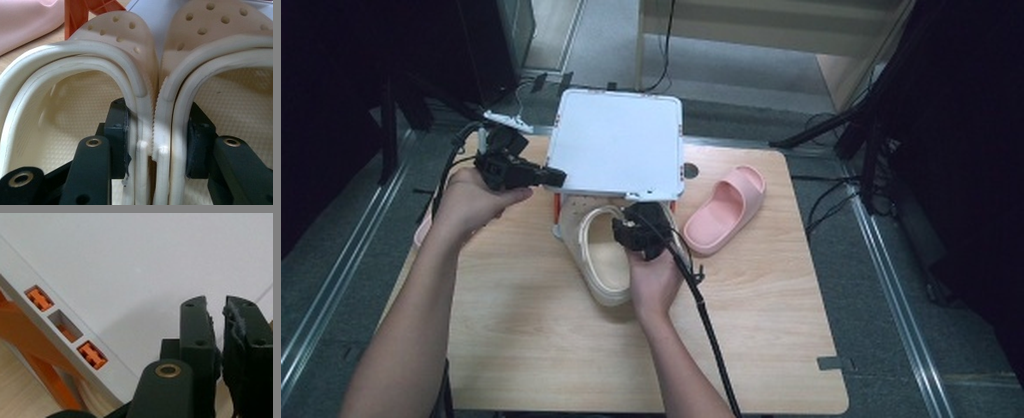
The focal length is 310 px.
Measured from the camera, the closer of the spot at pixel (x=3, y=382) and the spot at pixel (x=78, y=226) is the spot at pixel (x=78, y=226).
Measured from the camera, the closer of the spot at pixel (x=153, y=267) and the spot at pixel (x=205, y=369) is the spot at pixel (x=205, y=369).
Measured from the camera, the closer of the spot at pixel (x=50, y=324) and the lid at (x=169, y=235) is the spot at pixel (x=50, y=324).
